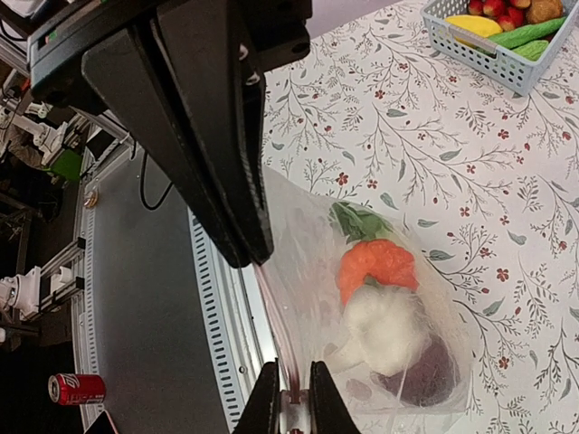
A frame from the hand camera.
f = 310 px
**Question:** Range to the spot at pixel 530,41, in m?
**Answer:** 0.336

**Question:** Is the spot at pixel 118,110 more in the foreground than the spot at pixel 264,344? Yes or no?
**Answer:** Yes

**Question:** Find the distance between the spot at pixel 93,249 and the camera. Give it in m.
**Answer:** 0.661

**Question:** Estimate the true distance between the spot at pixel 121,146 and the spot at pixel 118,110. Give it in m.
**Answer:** 0.821

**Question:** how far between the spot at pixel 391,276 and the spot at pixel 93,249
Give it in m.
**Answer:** 0.709

